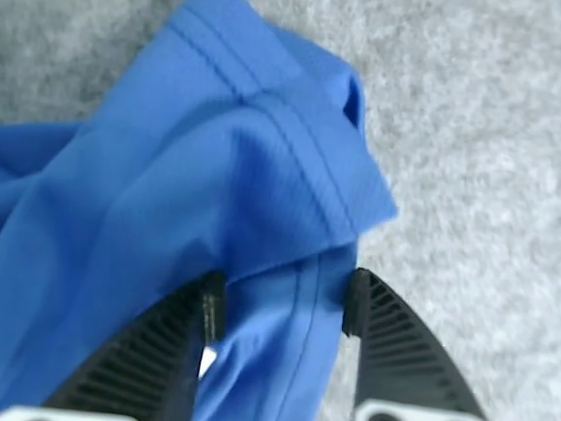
I'd like to know which is nearer the camera: the surface at (182,71) or the surface at (436,249).
the surface at (182,71)

Can you estimate how far the surface at (307,90) is from the surface at (479,72)?
5 cm

Tell me the distance between the surface at (155,153) and the surface at (182,71).
2 cm

Where along the depth axis is the surface at (155,153), counting from the camera?
12 cm

What distance separates the surface at (158,60) from the camera?
11 cm

